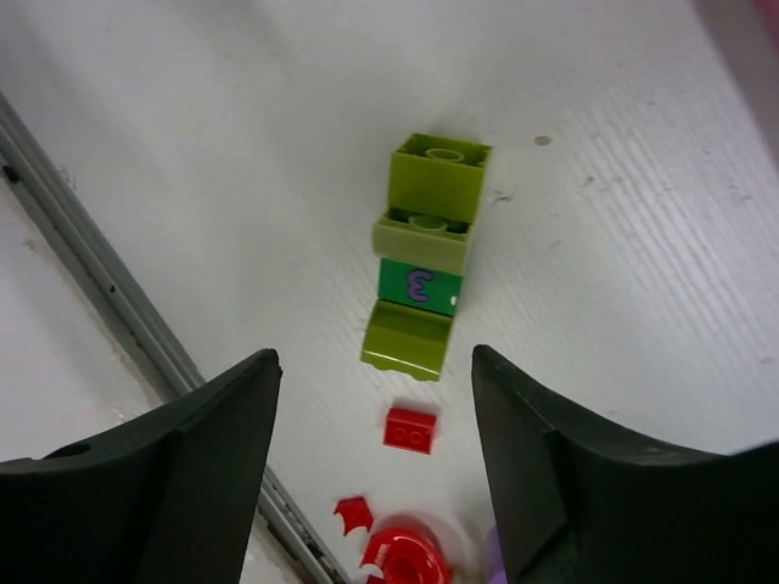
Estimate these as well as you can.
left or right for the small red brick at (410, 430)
right
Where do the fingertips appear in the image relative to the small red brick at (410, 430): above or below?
above
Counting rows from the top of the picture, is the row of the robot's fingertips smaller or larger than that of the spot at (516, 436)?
smaller
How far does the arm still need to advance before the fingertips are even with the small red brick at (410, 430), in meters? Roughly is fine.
0.02 m
